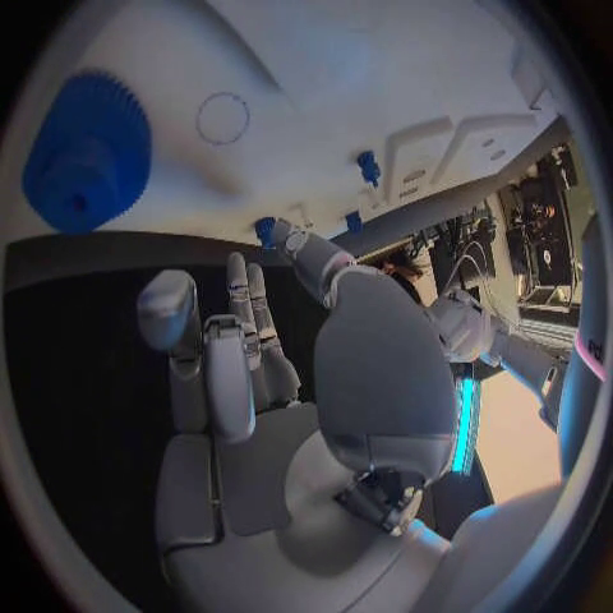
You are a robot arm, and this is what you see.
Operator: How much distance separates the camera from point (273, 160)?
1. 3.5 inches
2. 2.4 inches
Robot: 1
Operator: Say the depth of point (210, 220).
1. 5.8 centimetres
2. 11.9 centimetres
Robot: 2
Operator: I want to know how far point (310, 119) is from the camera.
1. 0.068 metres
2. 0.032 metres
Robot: 1
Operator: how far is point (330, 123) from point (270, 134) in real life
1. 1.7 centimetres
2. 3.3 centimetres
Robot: 2
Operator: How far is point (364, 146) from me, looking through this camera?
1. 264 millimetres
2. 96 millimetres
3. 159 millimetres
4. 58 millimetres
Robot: 2
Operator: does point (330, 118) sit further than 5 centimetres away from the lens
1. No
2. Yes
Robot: 2
